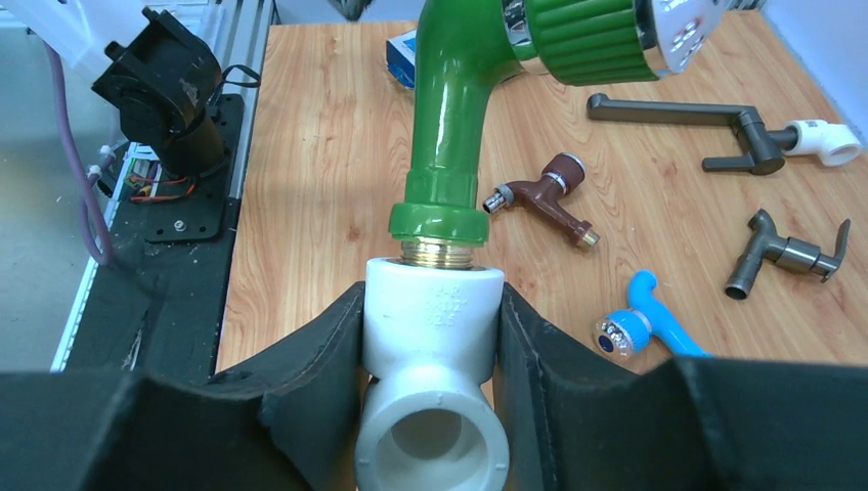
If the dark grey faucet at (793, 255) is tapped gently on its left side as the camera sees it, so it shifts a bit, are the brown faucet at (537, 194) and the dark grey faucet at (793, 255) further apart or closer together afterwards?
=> further apart
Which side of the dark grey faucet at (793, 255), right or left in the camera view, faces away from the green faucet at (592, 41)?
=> right
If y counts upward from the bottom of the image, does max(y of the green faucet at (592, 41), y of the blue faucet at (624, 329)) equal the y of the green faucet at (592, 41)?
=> yes
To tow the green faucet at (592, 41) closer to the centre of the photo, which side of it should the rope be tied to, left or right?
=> left
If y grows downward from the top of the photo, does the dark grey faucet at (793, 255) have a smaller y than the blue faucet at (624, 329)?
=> yes
